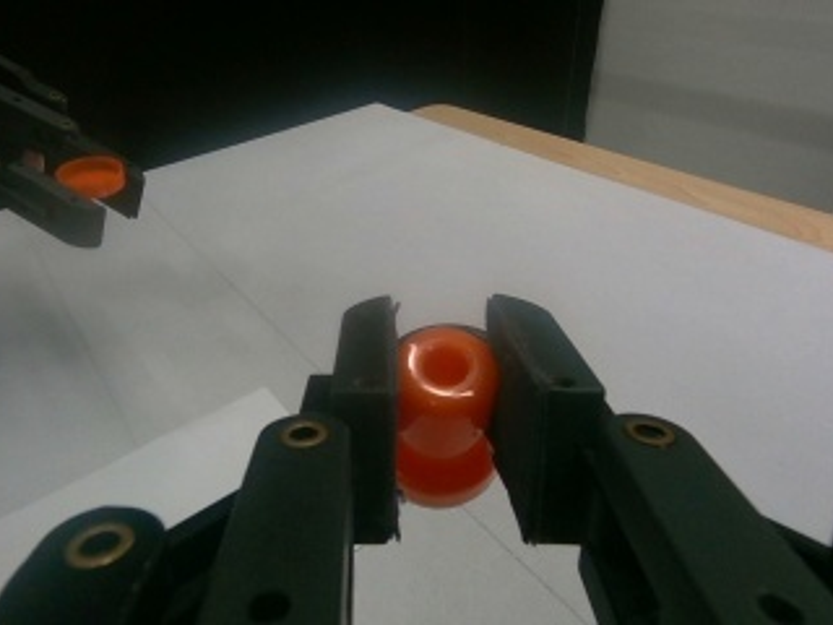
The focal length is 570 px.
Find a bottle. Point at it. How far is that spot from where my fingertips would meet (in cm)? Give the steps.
Where the fingertips would meet: at (436, 344), depth ≈ 11.2 cm
Bottle: at (443, 415), depth ≈ 8.9 cm
Forward = object depth - fingertip depth = 8.9 - 11.2 = -2.3 cm
Right of the fingertips ≈ -0.1 cm
Down from the fingertips ≈ 1.0 cm
Total distance = sqrt(forward^2 + right^2 + down^2) = sqrt((-2.3)^2 + (-0.1)^2 + 1.0^2) = 2.5 cm
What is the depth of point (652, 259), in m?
0.359
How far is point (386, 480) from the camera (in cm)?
7.6
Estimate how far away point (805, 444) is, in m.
0.236
